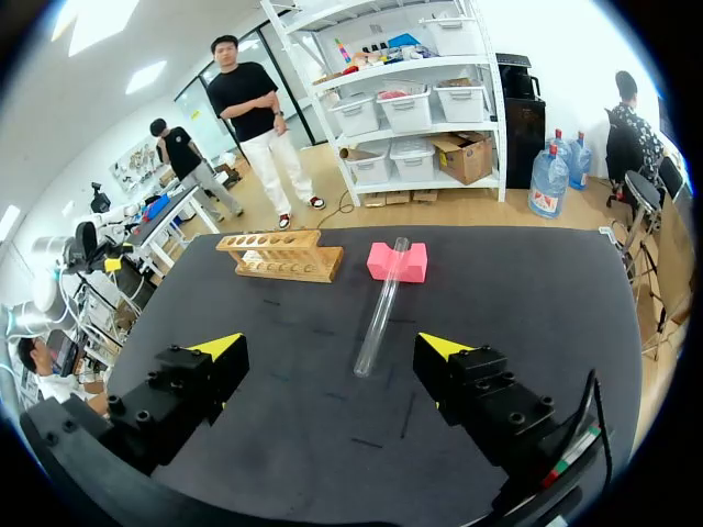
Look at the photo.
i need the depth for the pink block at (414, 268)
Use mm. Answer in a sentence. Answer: The pink block at (414, 268) sits 296 millimeters from the camera.
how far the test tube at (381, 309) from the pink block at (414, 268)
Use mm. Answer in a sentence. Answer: The segment joining the test tube at (381, 309) and the pink block at (414, 268) has a length of 69 millimeters.
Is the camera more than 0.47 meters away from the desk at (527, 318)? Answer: No.
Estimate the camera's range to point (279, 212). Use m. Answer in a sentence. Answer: The camera is separated from point (279, 212) by 1.985 meters.
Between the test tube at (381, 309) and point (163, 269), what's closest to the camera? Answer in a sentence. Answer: Of the test tube at (381, 309) and point (163, 269), nearest the camera position is the test tube at (381, 309).
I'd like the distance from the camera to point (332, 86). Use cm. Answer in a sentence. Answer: Point (332, 86) is at a depth of 115.2 centimeters.
